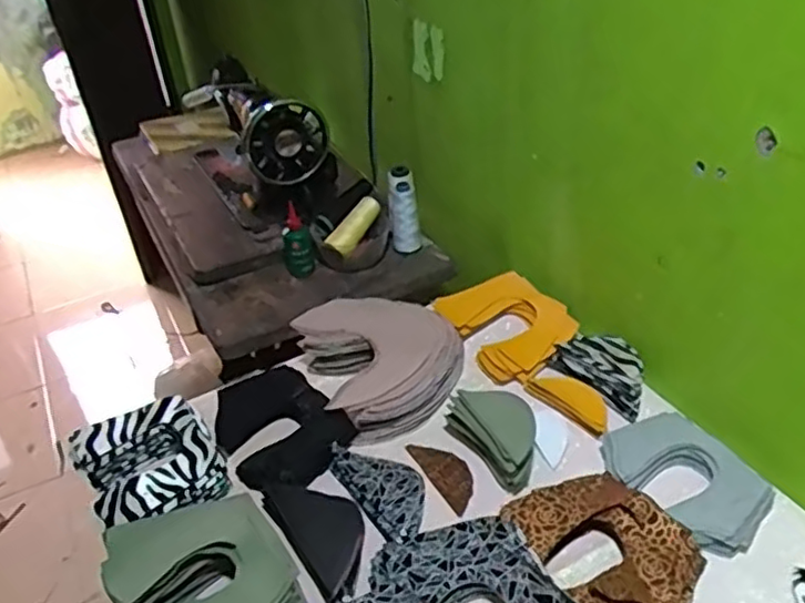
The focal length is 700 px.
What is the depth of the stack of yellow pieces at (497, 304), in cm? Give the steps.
Opposite edges: (458, 292), (530, 379)
Physical size ≈ 15.0 cm
Size in the image = √((530 - 458)² + (379 - 292)²) = 113 px
Depth = focal length · physical size / size in the image = 700 · 15.0 / 113 = 92.9 cm
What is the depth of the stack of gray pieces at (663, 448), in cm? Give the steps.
Opposite edges: (607, 433), (748, 548)
Physical size ≈ 18.6 cm
Size in the image = √((748 - 607)² + (548 - 433)²) = 182 px
Depth = focal length · physical size / size in the image = 700 · 18.6 / 182 = 71.5 cm
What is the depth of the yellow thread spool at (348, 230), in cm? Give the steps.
Opposite edges: (378, 202), (334, 250)
Physical size ≈ 10.3 cm
Size in the image = √((378 - 334)² + (250 - 202)²) = 65 px
Depth = focal length · physical size / size in the image = 700 · 10.3 / 65 = 110.9 cm
